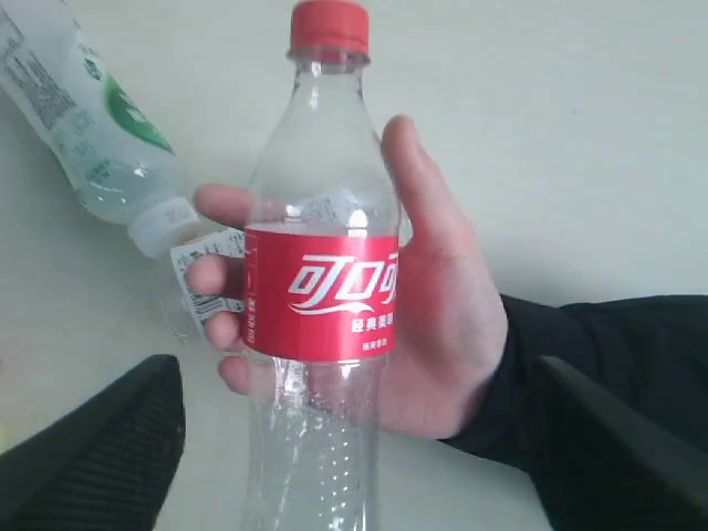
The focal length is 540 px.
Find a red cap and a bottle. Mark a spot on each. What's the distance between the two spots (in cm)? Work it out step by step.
Red cap: at (323, 22), depth: about 17.6 cm
Bottle: at (321, 270), depth: about 16.8 cm
Gap in the image plane: about 7.9 cm
Depth gap = 17.6 - 16.8 = 0.8 cm
Straight-line distance = sqrt(gap in the image plane^2 + depth gap^2) = sqrt(7.9^2 + 0.8^2) = 7.9 cm
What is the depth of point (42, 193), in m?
0.377
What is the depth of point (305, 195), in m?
0.169
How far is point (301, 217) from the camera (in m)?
0.168
